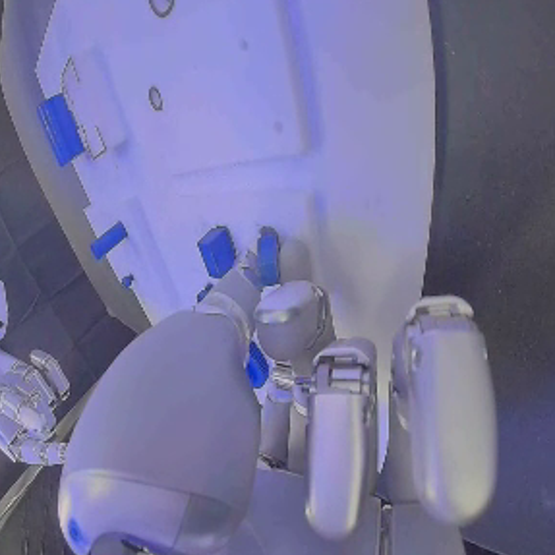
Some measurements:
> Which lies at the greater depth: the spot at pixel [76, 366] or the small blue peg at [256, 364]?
The spot at pixel [76, 366].
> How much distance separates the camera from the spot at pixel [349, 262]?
13.0 centimeters.
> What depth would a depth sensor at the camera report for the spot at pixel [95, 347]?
115.5 centimeters.
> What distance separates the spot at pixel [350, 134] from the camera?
9.9 centimeters.
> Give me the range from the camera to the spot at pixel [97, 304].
113.1 centimeters.
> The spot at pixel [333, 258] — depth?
13.4 centimeters.
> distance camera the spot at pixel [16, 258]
70.0 centimeters.
